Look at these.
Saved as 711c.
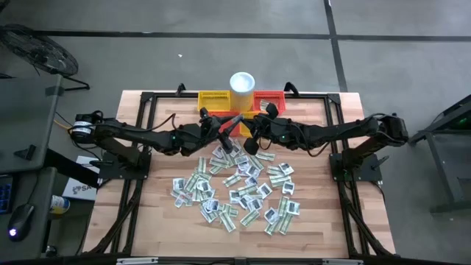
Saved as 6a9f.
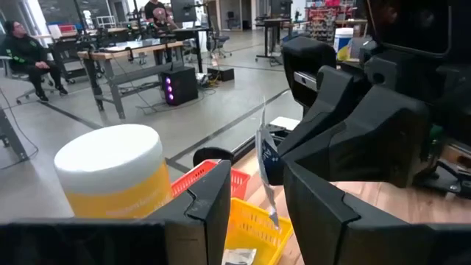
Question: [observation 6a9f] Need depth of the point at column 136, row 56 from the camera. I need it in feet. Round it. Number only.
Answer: 13

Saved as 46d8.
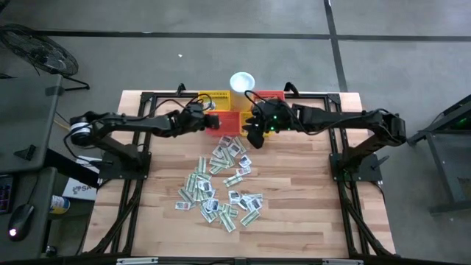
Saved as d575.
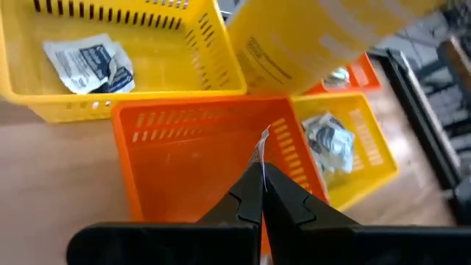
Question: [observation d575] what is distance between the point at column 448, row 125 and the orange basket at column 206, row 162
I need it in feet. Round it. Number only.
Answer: 9

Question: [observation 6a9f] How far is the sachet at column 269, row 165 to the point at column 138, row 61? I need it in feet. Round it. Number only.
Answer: 14

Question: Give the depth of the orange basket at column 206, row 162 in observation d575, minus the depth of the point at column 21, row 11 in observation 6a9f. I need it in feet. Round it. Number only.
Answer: -13

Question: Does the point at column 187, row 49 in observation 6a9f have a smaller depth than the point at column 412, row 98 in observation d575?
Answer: No.

